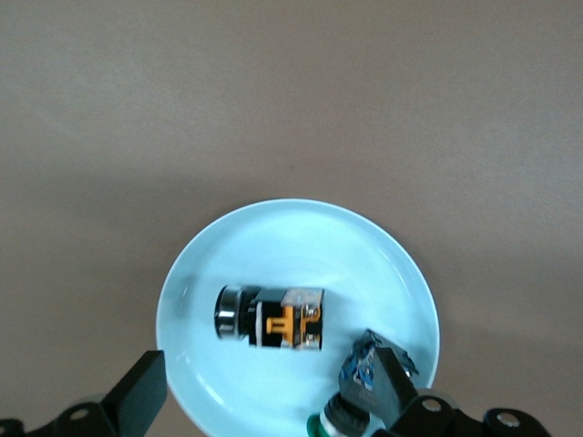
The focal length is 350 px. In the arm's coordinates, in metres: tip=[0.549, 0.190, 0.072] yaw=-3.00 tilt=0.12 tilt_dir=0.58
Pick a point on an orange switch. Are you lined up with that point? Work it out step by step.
Orange switch: at (273, 317)
Going straight down, the gripper lands at: (285, 316)
Gap right in the picture ≈ -0.006 m
Gap up in the picture ≈ -0.001 m
Picture right, in the arm's axes = (cos(yaw), sin(yaw)) = (cos(-3.00), sin(-3.00)) = (-0.990, -0.141)
Picture up, in the arm's axes = (-sin(yaw), cos(yaw)) = (0.141, -0.990)
Move = gap right × picture right + gap up × picture up = -0.006 × (-0.990, -0.141) + (-0.001) × (0.141, -0.990) = (0.006, 0.002) m
New position = tip + move = (0.549, 0.190) + (0.006, 0.002) = (0.555, 0.192) m
Length of the move = √(0.006² + 0.002²) = 0.006 m
Lined up (within 0.02 m)? 0.006 < 0.02, so yes
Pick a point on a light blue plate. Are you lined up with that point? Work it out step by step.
Light blue plate: at (273, 237)
Going straight down, the gripper lands at: (285, 316)
Gap right in the picture ≈ -0.011 m
Gap up in the picture ≈ 0.042 m
Picture right, in the arm's axes = (cos(yaw), sin(yaw)) = (cos(-3.00), sin(-3.00)) = (-0.990, -0.141)
Picture up, in the arm's axes = (-sin(yaw), cos(yaw)) = (0.141, -0.990)
Move = gap right × picture right + gap up × picture up = -0.011 × (-0.990, -0.141) + 0.042 × (0.141, -0.990) = (0.017, -0.040) m
New position = tip + move = (0.549, 0.190) + (0.017, -0.040) = (0.566, 0.150) m
Length of the move = √(0.017² + (-0.040)²) = 0.043 m
Lined up (within 0.02 m)? 0.043 ≥ 0.02, so no
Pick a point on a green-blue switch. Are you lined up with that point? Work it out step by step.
Green-blue switch: at (347, 416)
Going straight down, the gripper lands at: (285, 316)
Gap right in the picture ≈ 0.037 m
Gap up in the picture ≈ -0.068 m
Picture right, in the arm's axes = (cos(yaw), sin(yaw)) = (cos(-3.00), sin(-3.00)) = (-0.990, -0.141)
Picture up, in the arm's axes = (-sin(yaw), cos(yaw)) = (0.141, -0.990)
Move = gap right × picture right + gap up × picture up = 0.037 × (-0.990, -0.141) + (-0.068) × (0.141, -0.990) = (-0.046, 0.062) m
New position = tip + move = (0.549, 0.190) + (-0.046, 0.062) = (0.503, 0.252) m
Length of the move = √((-0.046)² + 0.062²) = 0.077 m
Lined up (within 0.02 m)? 0.077 ≥ 0.02, so no
